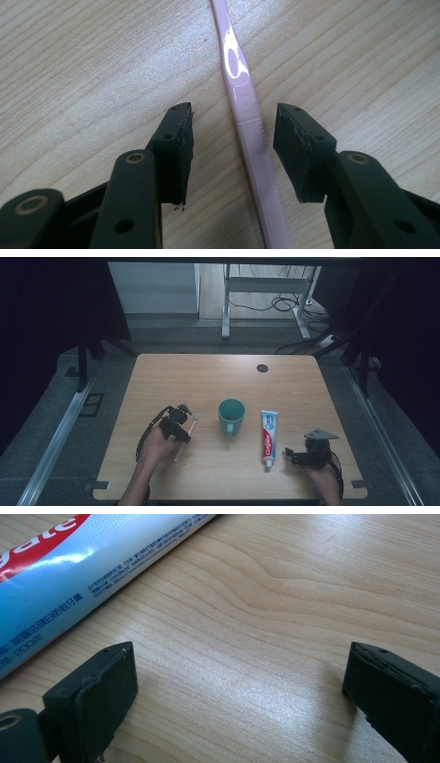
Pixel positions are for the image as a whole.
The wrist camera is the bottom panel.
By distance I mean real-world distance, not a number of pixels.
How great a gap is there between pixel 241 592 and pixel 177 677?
5.7 cm

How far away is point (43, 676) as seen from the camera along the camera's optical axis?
0.10 metres

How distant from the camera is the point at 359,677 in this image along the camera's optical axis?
78mm

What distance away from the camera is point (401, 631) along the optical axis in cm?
11.3

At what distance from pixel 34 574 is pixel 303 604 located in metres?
0.12

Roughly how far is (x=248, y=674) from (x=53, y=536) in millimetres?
105

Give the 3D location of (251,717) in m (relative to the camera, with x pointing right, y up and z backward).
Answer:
(0.013, -0.033, -0.095)

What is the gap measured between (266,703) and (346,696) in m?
0.04

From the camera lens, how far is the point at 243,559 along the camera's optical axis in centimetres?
13.5

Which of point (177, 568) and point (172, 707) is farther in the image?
point (177, 568)

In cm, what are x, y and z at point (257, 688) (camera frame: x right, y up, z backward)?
(1.7, -2.2, -10.0)

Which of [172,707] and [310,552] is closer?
[172,707]

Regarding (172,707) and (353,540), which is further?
(353,540)

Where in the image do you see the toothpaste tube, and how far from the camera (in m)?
[78, 561], 0.097 m

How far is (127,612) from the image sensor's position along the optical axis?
0.388ft

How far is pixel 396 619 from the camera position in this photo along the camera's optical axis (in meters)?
0.12

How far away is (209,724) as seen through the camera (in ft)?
0.31

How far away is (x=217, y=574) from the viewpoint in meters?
0.13
